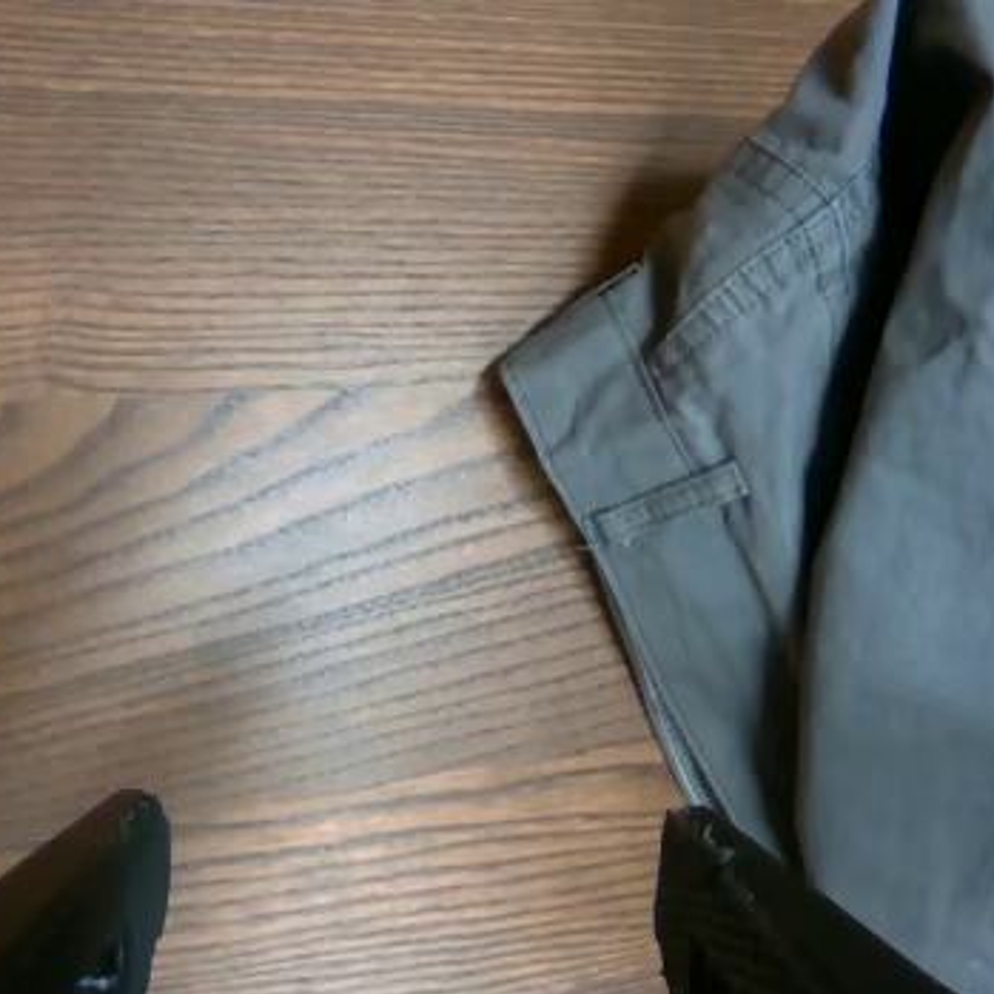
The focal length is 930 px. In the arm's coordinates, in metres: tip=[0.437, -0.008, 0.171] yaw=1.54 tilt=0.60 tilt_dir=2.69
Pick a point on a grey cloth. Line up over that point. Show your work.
Grey cloth: pixel (924, 417)
Where the gripper would land: (244, 683)
Offset right in the picture ~ 0.162 m
Offset up in the picture ~ 0.074 m
Picture right, in the arm's axes = (cos(yaw), sin(yaw)) = (cos(1.54), sin(1.54)) = (0.031, 1.000)
Picture up, in the arm's axes = (-sin(yaw), cos(yaw)) = (-1.000, 0.031)
Move = offset right * picture right + offset up * picture up = 0.162 * (0.031, 1.000) + 0.074 * (-1.000, 0.031) = (-0.069, 0.164) m
New position = tip + move = (0.437, -0.008) + (-0.069, 0.164) = (0.368, 0.156) m
Length of the move = sqrt((-0.069)**2 + 0.164**2) = 0.178 m
Lined up before the move (within 0.02 m)? 0.178 >= 0.02, so no
